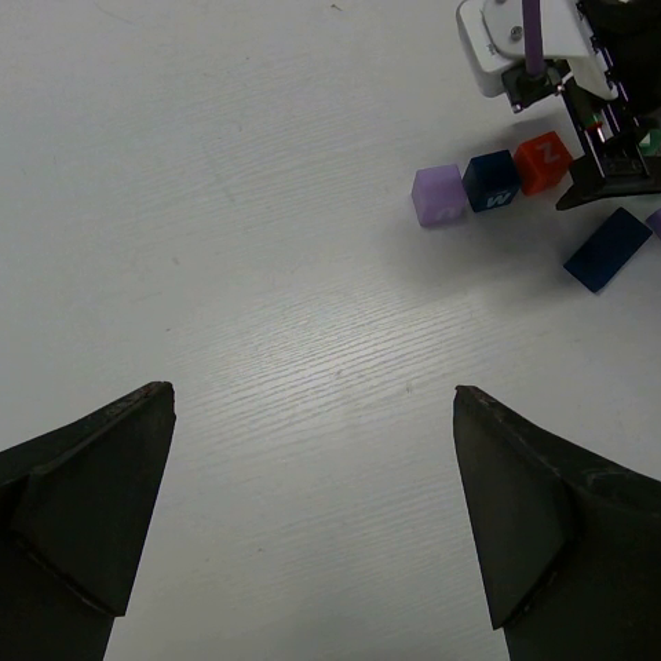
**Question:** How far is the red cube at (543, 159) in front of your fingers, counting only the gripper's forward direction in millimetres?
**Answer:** 258

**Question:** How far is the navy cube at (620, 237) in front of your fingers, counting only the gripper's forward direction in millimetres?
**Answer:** 219

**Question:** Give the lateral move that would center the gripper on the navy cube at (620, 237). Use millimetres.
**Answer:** 212 to the right

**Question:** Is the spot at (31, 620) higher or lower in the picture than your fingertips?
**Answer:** lower

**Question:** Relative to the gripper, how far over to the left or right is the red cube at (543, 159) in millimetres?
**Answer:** 155 to the right

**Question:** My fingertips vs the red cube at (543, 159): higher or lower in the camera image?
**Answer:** lower

